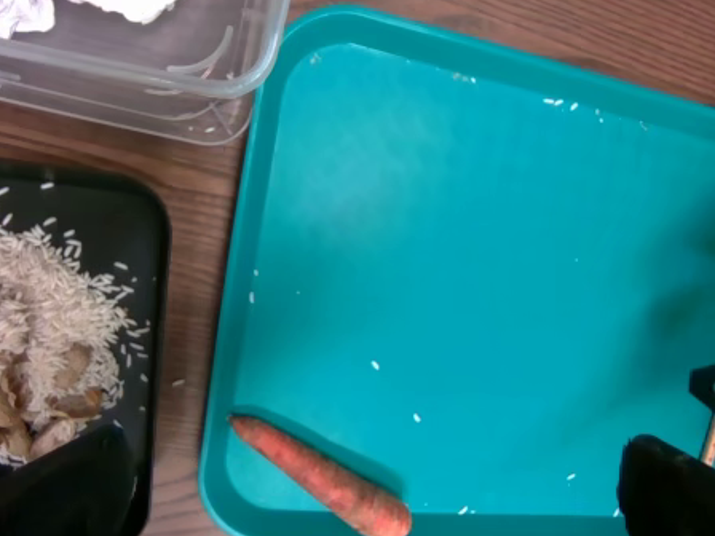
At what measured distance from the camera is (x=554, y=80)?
0.300 m

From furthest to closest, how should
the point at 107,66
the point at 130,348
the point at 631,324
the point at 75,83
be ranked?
the point at 631,324, the point at 130,348, the point at 75,83, the point at 107,66

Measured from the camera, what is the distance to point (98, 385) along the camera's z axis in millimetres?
277

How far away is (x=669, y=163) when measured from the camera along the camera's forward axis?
333 millimetres

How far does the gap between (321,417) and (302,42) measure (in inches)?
8.20

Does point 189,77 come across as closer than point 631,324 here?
Yes

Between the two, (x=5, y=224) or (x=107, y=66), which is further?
(x=5, y=224)

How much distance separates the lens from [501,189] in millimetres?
311

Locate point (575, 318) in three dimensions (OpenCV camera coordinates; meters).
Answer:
(0.143, 0.033, 0.335)

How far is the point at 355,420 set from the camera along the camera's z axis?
31.3cm

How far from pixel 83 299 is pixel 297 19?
0.581 ft

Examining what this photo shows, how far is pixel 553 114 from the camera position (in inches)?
12.22

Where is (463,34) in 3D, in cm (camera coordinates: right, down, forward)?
(5.8, -12.7, 28.0)

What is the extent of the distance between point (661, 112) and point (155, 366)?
0.338 m

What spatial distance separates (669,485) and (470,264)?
0.784ft

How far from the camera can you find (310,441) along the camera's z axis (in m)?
0.309

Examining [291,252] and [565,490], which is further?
[565,490]

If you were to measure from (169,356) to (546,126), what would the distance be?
25.7cm

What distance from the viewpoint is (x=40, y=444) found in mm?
270

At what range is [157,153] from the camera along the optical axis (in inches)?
10.64

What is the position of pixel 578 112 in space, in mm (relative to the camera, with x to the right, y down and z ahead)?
(136, -96, 314)

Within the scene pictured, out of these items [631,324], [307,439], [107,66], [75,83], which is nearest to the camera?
[107,66]

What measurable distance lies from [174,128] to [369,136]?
0.102 m
